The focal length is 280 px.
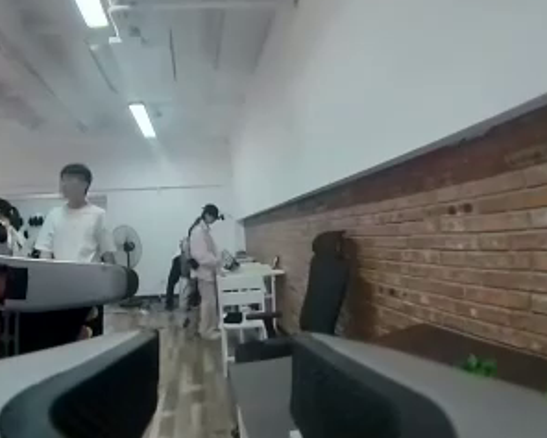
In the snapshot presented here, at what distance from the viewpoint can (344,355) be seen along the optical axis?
8.0 cm

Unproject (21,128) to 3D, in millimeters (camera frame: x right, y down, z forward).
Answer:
(-4553, -1613, 3636)

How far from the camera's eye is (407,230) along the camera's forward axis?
1.218m

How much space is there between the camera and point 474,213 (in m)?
0.881

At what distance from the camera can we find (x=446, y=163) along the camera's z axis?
97.5 cm

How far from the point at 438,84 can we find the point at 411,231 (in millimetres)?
631

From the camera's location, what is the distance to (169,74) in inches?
99.64

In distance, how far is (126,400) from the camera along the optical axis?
7.2cm

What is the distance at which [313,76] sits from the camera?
5.443ft

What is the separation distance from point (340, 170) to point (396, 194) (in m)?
0.328

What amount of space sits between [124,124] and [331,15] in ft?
14.237

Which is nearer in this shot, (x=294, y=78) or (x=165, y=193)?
(x=294, y=78)

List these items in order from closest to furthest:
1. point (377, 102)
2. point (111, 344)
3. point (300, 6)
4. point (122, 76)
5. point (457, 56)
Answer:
point (111, 344) → point (457, 56) → point (377, 102) → point (300, 6) → point (122, 76)

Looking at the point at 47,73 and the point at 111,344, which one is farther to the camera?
the point at 47,73

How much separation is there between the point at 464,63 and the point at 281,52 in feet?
5.925

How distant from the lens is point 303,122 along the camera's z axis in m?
1.870

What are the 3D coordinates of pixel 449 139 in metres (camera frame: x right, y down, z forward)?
(0.587, -0.248, 0.839)

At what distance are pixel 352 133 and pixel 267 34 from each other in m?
1.859

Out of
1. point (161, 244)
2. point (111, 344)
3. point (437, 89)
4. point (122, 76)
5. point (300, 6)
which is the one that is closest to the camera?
point (111, 344)

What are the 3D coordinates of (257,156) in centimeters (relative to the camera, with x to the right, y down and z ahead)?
(-17.5, -74.3, 322.4)

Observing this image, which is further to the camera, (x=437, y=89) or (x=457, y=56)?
(x=437, y=89)

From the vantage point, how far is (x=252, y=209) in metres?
3.641

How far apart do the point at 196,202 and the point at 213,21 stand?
10.419 feet
